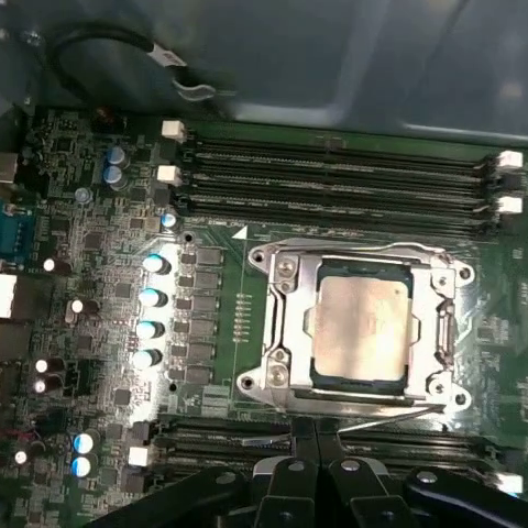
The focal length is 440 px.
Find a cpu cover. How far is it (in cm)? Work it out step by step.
Pixel: (286, 319)
Edges: (265, 326), (454, 332)
Size in the image = sqrt((454 - 265)**2 + (332 - 326)**2) = 189 px
True size ~ 8.2 cm
Depth = focal length * true size / size in the image = 440 * 8.2 / 189 = 19.1 cm
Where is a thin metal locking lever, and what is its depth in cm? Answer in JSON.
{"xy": [404, 417], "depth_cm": 18.8}
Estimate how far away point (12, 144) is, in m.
0.193
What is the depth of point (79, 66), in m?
0.166
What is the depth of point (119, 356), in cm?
18.9
